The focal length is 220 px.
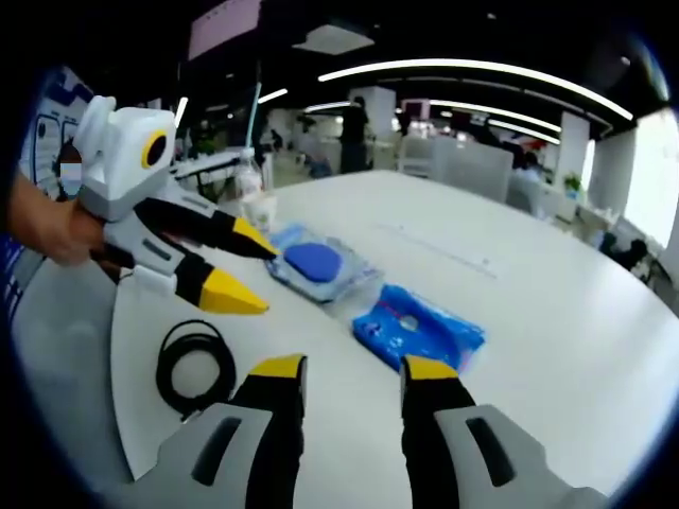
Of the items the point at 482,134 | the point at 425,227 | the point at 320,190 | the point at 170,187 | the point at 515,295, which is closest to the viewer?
the point at 170,187

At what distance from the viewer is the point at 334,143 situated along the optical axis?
12.629 feet

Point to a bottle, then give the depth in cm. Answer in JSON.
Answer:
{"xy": [250, 180], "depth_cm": 44.6}

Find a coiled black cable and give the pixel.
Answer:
[196, 366]

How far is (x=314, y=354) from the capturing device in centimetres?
21.7

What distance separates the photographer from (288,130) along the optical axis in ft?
14.988

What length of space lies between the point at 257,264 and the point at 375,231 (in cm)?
24.5

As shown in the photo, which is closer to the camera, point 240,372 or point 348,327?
point 240,372

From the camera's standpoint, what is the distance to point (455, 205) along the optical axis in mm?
675

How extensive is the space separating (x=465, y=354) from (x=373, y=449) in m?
0.123

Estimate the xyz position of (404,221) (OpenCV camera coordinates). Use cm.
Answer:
(13.3, -8.8, 52.3)

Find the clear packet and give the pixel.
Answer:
(316, 262)

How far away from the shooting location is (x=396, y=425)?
5.92 inches

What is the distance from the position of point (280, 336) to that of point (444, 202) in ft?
2.166

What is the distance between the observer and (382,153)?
3.108 meters

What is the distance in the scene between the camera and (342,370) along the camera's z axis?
0.662 ft

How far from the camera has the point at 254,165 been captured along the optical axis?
0.452m

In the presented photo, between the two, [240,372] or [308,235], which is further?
[308,235]

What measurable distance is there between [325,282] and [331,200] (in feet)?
1.284

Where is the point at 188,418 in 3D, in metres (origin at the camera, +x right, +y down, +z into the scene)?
(-0.150, 0.150, 0.128)

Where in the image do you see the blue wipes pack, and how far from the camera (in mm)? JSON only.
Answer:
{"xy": [416, 328], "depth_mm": 226}
